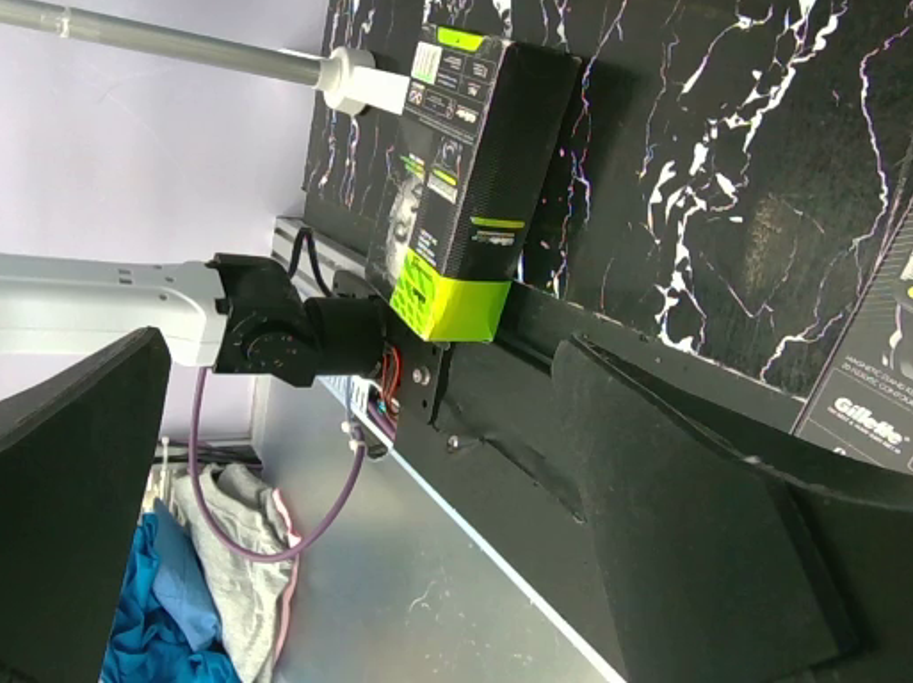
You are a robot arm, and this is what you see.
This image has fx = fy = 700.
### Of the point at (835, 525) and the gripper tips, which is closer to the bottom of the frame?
The point at (835, 525).

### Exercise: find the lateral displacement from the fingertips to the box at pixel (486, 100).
71 mm to the right.

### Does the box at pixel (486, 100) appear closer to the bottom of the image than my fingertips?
No.

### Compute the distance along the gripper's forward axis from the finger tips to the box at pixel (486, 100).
Around 231 mm.

